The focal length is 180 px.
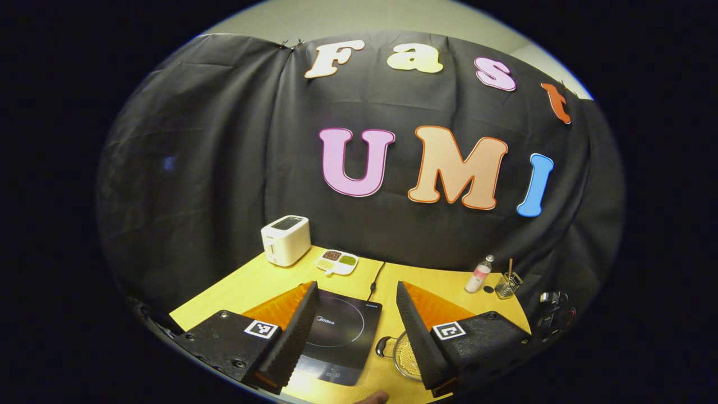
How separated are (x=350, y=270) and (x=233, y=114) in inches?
37.13

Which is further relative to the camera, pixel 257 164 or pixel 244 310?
pixel 257 164

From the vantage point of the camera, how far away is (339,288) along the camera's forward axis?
0.554m

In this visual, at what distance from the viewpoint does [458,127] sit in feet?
1.660

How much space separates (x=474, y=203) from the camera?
0.562 m

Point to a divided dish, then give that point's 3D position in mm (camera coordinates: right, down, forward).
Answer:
[335, 261], at (-95, 259, 694)

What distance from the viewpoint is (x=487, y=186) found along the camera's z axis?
0.526 metres

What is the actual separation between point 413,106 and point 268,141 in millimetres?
684

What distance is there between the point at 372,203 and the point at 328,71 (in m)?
0.733

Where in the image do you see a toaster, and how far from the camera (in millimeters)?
[285, 240], 585 millimeters

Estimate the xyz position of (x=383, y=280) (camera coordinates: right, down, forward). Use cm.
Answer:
(9.2, 32.2, 61.8)

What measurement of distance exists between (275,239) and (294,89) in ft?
2.589

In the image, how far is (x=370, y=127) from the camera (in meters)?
0.604

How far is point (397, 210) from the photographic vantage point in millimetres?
661

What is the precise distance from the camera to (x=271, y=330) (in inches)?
2.48

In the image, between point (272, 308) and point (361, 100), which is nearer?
point (272, 308)

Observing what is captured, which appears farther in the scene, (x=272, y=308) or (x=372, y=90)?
(x=372, y=90)

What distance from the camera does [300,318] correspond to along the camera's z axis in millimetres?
88

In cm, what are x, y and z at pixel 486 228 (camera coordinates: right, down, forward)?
(50.8, 10.1, 57.9)
